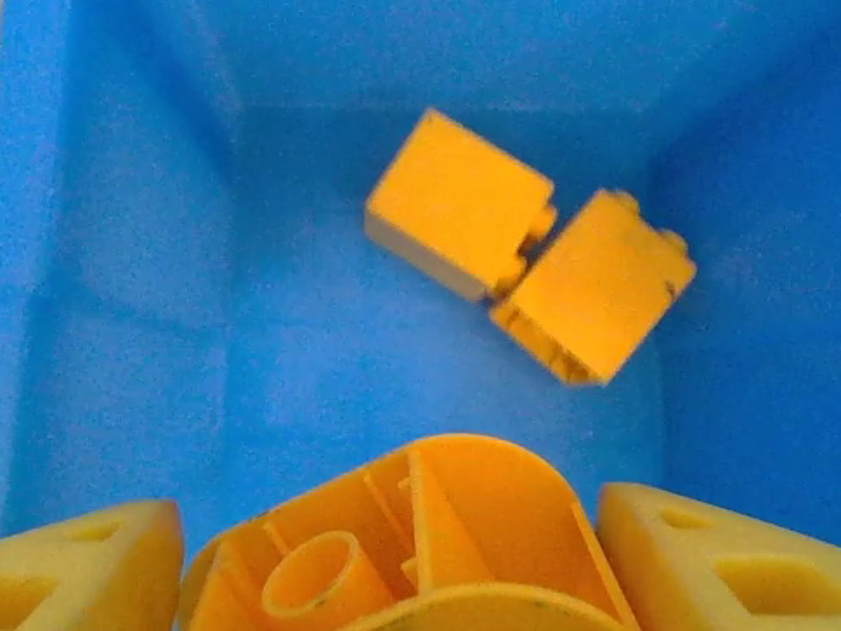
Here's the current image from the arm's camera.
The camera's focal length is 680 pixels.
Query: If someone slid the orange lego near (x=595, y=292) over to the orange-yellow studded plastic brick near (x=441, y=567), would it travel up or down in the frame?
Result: Down
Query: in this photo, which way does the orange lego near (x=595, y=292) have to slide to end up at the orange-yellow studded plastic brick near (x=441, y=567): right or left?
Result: Left
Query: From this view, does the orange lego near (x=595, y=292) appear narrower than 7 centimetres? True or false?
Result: True
